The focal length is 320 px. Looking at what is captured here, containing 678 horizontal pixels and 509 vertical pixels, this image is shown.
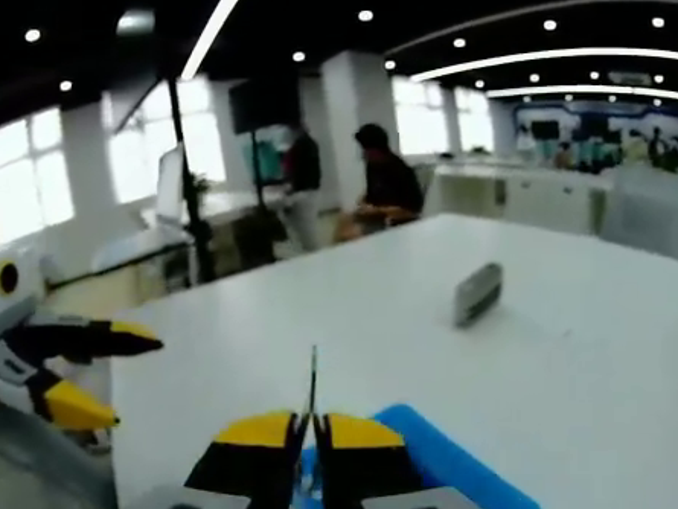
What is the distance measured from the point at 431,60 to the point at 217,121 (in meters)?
3.584

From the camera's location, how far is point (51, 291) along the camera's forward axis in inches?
114.93

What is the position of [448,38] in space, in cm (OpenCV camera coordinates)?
(162.4, -299.8, 362.0)

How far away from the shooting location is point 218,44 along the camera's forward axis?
10.366 feet

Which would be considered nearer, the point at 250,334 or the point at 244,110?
the point at 250,334

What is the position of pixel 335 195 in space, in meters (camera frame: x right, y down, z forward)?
(-0.039, -0.886, 4.846)

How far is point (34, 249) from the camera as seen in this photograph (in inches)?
103.69

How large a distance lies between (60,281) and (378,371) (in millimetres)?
4452

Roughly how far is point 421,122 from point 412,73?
909mm

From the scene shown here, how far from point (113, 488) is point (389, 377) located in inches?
13.94

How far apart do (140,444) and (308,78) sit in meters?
5.099

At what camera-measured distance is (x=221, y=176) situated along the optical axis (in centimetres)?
407.8

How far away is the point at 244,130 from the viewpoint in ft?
6.064

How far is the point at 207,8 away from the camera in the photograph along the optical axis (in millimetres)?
2251

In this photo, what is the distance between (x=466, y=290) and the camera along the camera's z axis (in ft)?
1.470

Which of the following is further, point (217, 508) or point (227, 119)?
point (227, 119)

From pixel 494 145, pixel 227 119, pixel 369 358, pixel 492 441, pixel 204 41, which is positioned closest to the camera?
pixel 492 441

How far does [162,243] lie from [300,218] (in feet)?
5.561

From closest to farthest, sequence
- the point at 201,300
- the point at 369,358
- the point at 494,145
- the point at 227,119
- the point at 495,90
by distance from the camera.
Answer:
the point at 369,358 → the point at 201,300 → the point at 227,119 → the point at 495,90 → the point at 494,145

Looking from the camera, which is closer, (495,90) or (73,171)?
(73,171)

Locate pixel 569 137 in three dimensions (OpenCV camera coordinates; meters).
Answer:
(3.699, -1.812, 3.926)

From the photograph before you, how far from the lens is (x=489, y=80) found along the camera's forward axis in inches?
201.81

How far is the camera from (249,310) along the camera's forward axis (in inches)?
23.60
